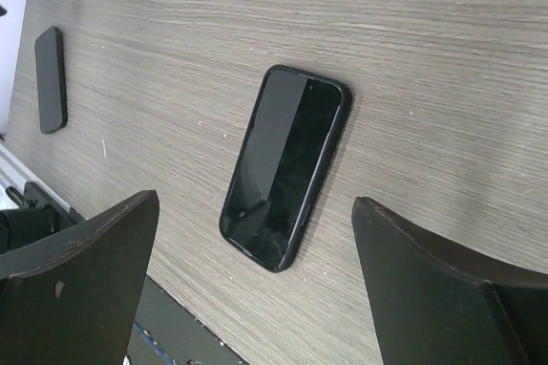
Q1. Let me know the length of the phone. A rough figure will do. Say it as you would aloud.
A1. Six inches.

Q2. distance camera the phone
A rough figure will do. Say it as you would aloud.
A2. Eleven inches.

